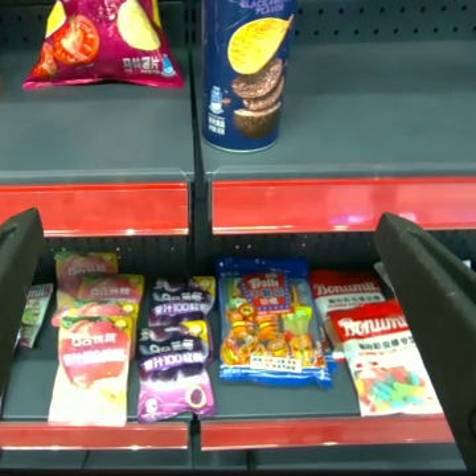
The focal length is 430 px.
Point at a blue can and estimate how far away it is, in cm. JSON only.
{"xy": [246, 24], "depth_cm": 28.6}
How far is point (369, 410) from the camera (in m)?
0.61
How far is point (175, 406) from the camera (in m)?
0.61
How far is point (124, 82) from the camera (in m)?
0.46
